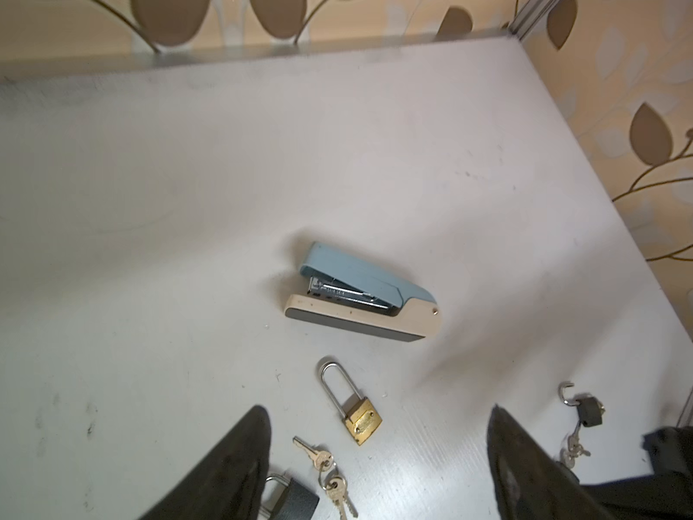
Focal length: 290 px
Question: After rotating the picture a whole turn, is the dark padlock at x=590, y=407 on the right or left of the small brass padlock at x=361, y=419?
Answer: right

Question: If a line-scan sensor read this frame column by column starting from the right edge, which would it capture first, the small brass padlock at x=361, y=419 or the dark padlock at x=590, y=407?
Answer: the dark padlock

